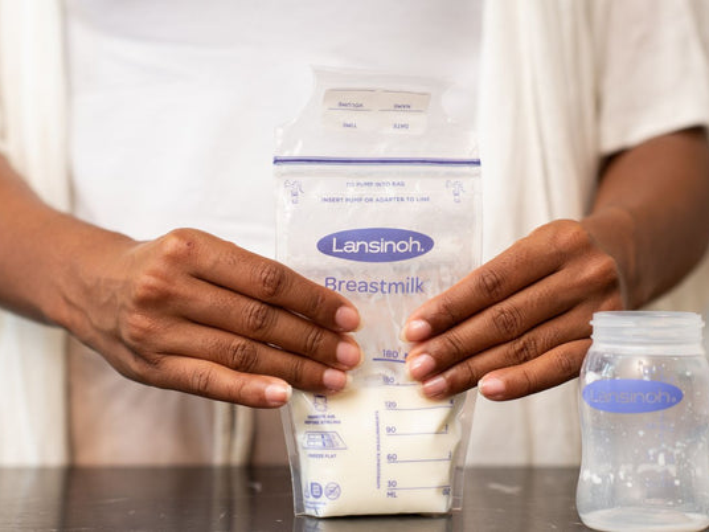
Prompt: What's the z-distance of the breastmilk storage bag @ (x=385, y=265) from the camera? Tell me briefly.
Response: The breastmilk storage bag @ (x=385, y=265) appears at a camera distance of 714 mm.

Prompt: How far is the zipper seal on bag @ (x=376, y=162) from the breastmilk storage bag @ (x=385, y=265)? Tell me briefly.
Response: Straight-line distance, the zipper seal on bag @ (x=376, y=162) to the breastmilk storage bag @ (x=385, y=265): 49 mm.

Prompt: How far is point (x=311, y=143) located from point (x=422, y=150)? Tell me briefly.
Response: Straight-line distance, point (x=311, y=143) to point (x=422, y=150): 54 mm.

Prompt: please estimate depth for point (x=659, y=428)
Tell me briefly.
Response: In camera coordinates, point (x=659, y=428) has a depth of 688 mm.

Prompt: between point (x=199, y=430) and point (x=311, y=143) which is further from camera
Tell me briefly.
Response: Of point (x=199, y=430) and point (x=311, y=143), the camera is farther from point (x=199, y=430).

Prompt: what is distance of the zipper seal on bag @ (x=376, y=162) to the camera
Tell me briefly.
Response: From the viewpoint of this photo, the zipper seal on bag @ (x=376, y=162) is 719 mm away.

